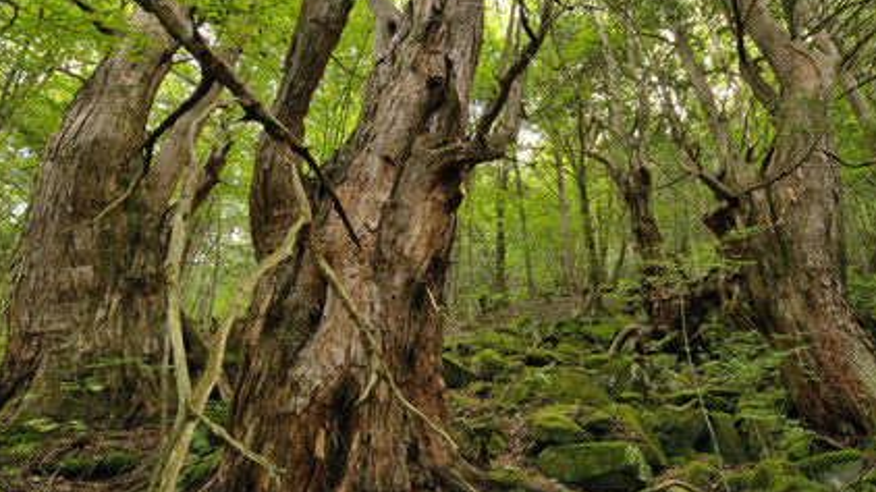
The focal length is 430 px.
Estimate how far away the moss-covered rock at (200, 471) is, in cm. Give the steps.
Edges: (178, 489), (222, 454)
Real size ≈ 37.3 cm
Size in the image = sqrt((222 - 178)^2 + (489 - 454)^2) = 56 px
Depth = focal length * real size / size in the image = 430 * 37.3 / 56 = 286.4 cm
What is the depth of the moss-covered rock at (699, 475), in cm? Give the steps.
Edges: (686, 468), (713, 481)
Real size ≈ 24.0 cm
Size in the image = sqrt((713 - 686)^2 + (481 - 468)^2) = 30 px
Depth = focal length * real size / size in the image = 430 * 24.0 / 30 = 344.0 cm
